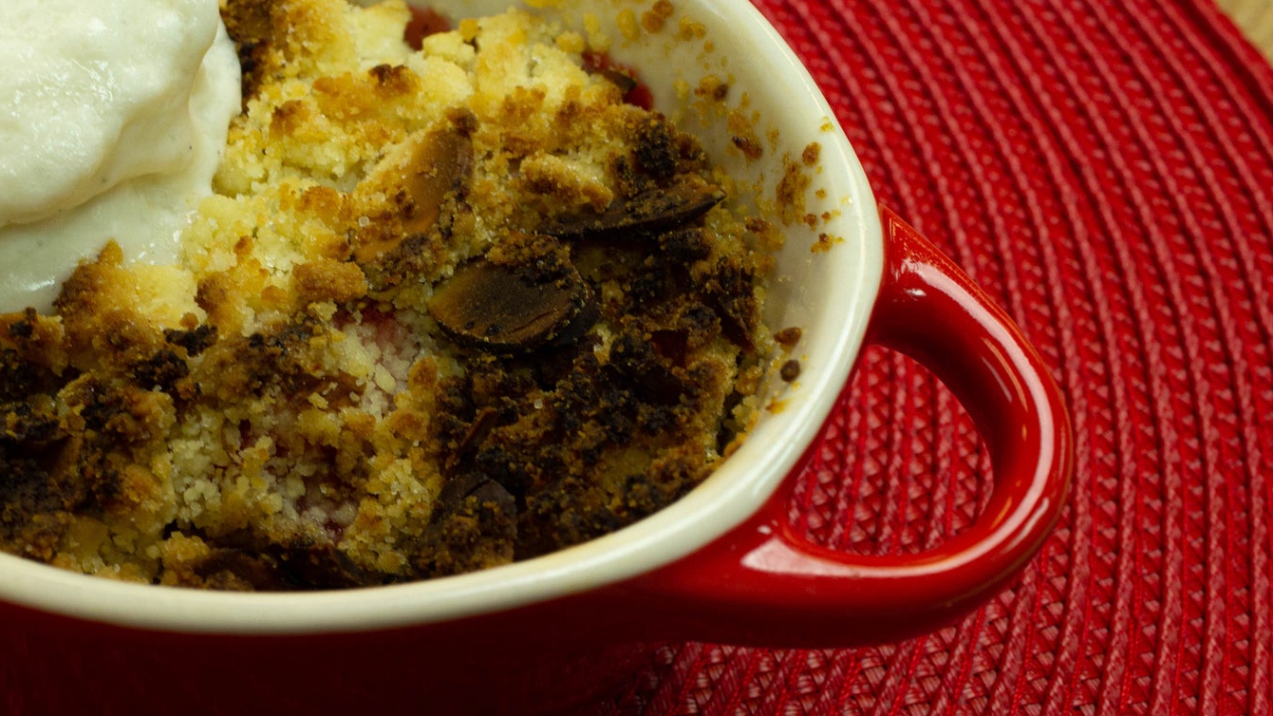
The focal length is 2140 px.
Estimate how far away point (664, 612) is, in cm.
19.6
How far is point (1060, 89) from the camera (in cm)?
30.1
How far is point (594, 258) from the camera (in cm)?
23.6
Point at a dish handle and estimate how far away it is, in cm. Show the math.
Pixel: (897, 583)
Opposite edges: (745, 644), (1030, 344)
Apparent size = √((1030 - 745)² + (644 - 344)²) = 414 px
Physical size ≈ 3.8 cm
Depth = focal length × physical size / apparent size = 2140 × 3.8 / 414 = 19.6 cm
